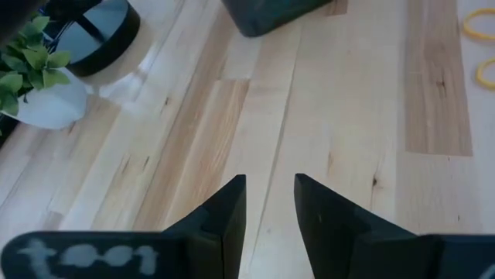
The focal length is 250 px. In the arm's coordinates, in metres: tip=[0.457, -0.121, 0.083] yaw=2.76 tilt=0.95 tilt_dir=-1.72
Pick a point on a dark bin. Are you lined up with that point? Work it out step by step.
Dark bin: at (258, 15)
Going straight down, the gripper lands at: (301, 230)
Error right in the image ≈ -0.017 m
Error up in the image ≈ 0.216 m
Image right, in the arm's axes = (cos(yaw), sin(yaw)) = (cos(2.76), sin(2.76)) = (-0.928, 0.372)
Image up, in the arm's axes = (-sin(yaw), cos(yaw)) = (-0.372, -0.928)
Move = error right · image right + error up · image up = -0.017 · (-0.928, 0.372) + 0.216 · (-0.372, -0.928) = (-0.065, -0.207) m
New position = tip + move = (0.457, -0.121) + (-0.065, -0.207) = (0.392, -0.328) m
Length of the move = √((-0.065)² + (-0.207)²) = 0.217 m
Lined up (within 0.02 m)? 0.217 ≥ 0.02, so no
